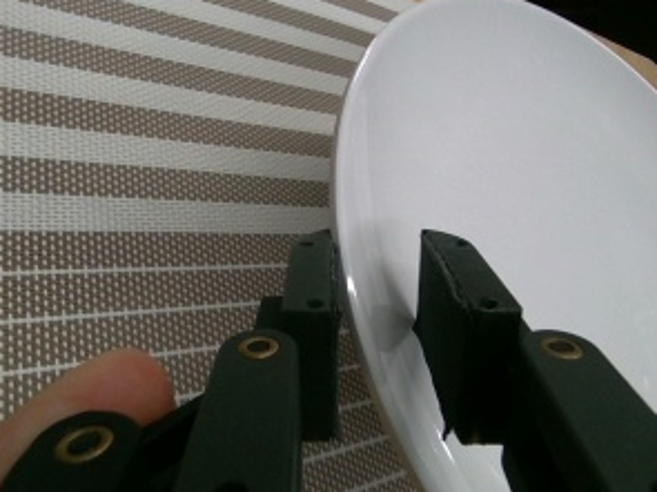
Depth check: is pixel (x=419, y=34) in front of pixel (x=517, y=185) from the camera's point of view? Reply YES or NO.
YES

Which is further into the scene, pixel (x=65, y=183) or pixel (x=513, y=470)? Answer in a sentence.
That would be pixel (x=65, y=183).

At what distance from the camera does pixel (x=168, y=210) appear? Tell me briefly.
Around 15.6 cm.

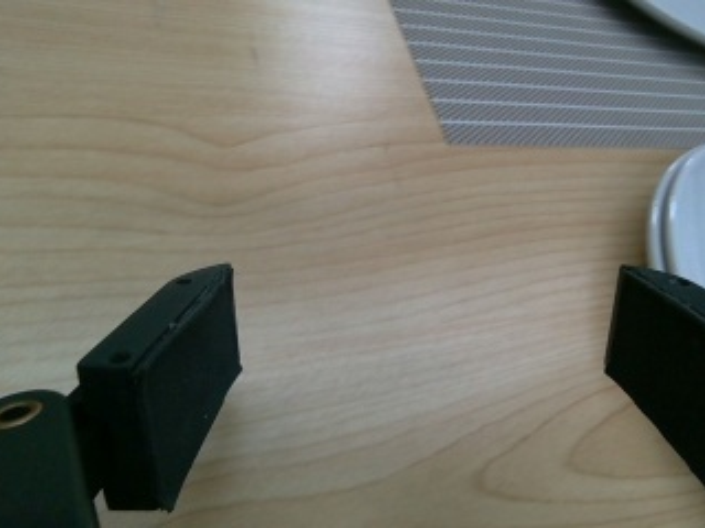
Depth check: is pixel (x=76, y=95) in front of pixel (x=628, y=95) from the camera's point of view? Reply YES or NO.
YES

Which is further into the scene, pixel (x=369, y=322) or pixel (x=294, y=62)? Answer in a sentence.
That would be pixel (x=294, y=62).

At what distance from the camera does pixel (x=349, y=496) appear? Tell me briefly.
Around 11.4 cm.

